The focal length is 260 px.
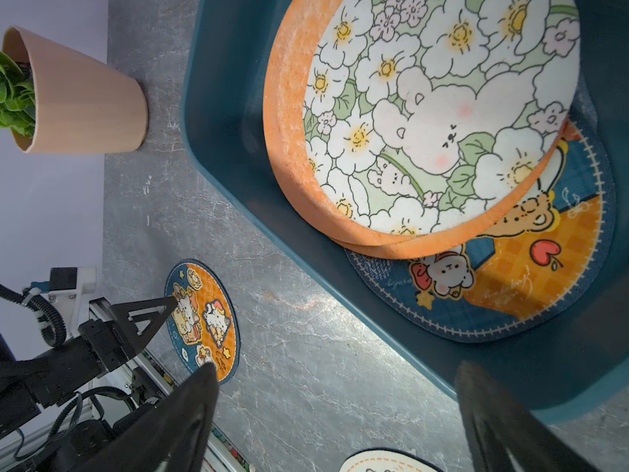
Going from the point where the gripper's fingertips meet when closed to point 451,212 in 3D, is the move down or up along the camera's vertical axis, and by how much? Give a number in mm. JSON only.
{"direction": "up", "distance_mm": 63}

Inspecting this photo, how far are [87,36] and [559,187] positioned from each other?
0.658 meters

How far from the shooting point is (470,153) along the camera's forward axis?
0.509 feet

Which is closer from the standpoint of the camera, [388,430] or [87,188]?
[388,430]

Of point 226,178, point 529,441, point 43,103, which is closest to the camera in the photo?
point 529,441

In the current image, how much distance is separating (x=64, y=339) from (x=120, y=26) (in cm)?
41.9

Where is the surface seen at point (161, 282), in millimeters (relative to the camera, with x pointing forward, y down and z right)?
(452, 71, -248)

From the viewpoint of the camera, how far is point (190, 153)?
0.251 meters

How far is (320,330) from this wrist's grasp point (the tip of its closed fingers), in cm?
19.4

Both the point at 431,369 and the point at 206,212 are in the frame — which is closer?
the point at 431,369

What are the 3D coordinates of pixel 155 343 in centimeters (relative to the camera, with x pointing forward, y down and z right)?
(49.5, 17.8, -28.1)

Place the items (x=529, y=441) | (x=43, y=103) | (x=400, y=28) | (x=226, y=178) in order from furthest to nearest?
(x=43, y=103) → (x=226, y=178) → (x=400, y=28) → (x=529, y=441)

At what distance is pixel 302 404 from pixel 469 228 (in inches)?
10.36

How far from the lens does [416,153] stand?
0.563 ft

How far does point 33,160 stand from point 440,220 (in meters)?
0.621

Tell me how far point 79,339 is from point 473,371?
1.409ft

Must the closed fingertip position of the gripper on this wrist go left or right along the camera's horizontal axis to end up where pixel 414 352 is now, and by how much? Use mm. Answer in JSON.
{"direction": "right", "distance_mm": 55}

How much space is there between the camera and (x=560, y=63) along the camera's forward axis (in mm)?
128

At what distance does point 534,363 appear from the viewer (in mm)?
156

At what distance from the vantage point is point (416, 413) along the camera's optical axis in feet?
0.779

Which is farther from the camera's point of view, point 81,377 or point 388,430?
point 81,377

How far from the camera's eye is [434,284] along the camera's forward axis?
0.642ft

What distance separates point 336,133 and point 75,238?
593 mm

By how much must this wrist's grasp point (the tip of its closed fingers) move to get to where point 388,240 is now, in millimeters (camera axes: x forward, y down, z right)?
(95, -47, 47)

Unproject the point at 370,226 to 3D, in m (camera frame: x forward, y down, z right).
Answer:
(0.195, -0.007, 0.043)

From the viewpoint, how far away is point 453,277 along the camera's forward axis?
0.634ft

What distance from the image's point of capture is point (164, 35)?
14.28 inches
